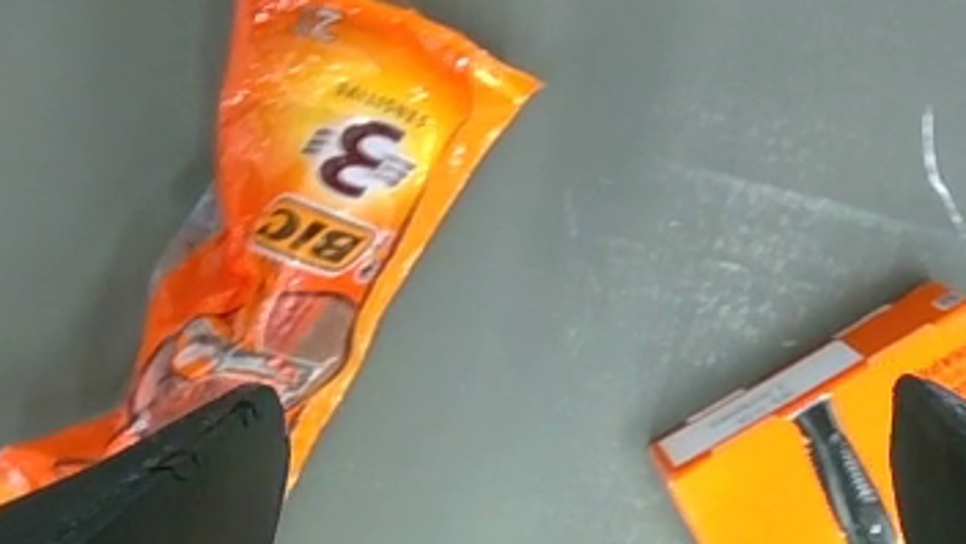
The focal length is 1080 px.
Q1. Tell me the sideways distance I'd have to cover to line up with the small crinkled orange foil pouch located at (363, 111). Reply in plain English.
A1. For the small crinkled orange foil pouch located at (363, 111): 5.2 cm to the left.

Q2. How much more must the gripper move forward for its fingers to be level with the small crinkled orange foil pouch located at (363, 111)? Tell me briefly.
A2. 10.8 cm along the approach axis.

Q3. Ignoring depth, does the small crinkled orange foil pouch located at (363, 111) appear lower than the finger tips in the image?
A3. No.

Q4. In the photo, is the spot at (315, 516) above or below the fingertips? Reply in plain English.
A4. The spot at (315, 516) appears below the fingertips in the photo.

